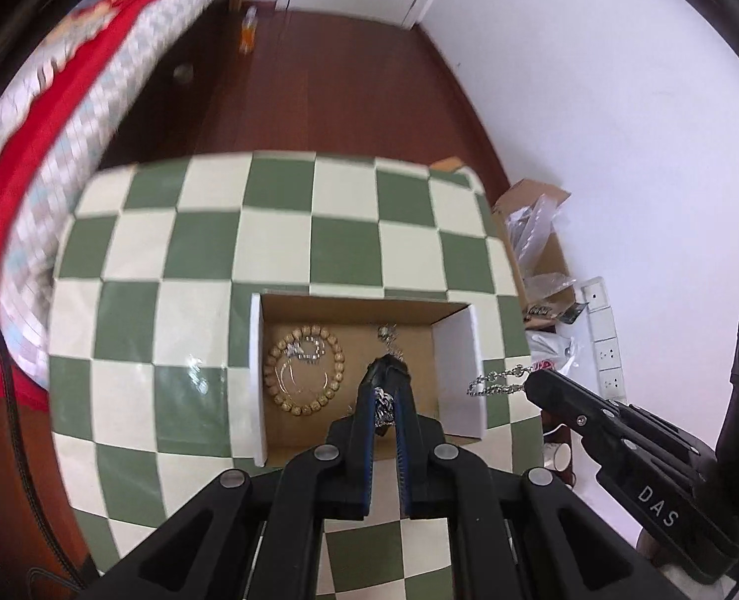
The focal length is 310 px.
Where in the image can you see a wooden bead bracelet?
[303,368]

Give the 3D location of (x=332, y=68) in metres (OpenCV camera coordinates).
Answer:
(-0.176, -1.027, 1.060)

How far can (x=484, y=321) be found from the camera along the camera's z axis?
0.335 m

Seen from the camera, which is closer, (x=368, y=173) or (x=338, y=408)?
(x=338, y=408)

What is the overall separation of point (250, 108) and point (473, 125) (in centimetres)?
93.4

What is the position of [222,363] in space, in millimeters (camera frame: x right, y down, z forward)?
(-127, 54, 238)

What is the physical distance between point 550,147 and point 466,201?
730 millimetres

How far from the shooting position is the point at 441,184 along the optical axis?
382mm

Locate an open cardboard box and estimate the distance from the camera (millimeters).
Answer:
(255, 373), 182 millimeters

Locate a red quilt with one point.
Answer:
(44,118)

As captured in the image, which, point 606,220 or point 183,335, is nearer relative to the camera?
point 183,335

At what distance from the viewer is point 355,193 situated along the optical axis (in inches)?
13.10

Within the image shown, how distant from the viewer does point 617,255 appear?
2.047ft

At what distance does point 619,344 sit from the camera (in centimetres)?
62.5

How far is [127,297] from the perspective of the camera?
22.3 centimetres

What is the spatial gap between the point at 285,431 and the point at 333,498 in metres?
0.196

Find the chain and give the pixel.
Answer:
(383, 408)

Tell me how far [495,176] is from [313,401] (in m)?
1.151

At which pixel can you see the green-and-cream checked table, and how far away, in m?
(157, 324), 0.227 m

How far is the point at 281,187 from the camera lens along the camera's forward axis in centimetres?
30.6

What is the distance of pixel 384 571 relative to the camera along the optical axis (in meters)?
0.214

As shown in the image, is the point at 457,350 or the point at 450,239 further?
the point at 450,239
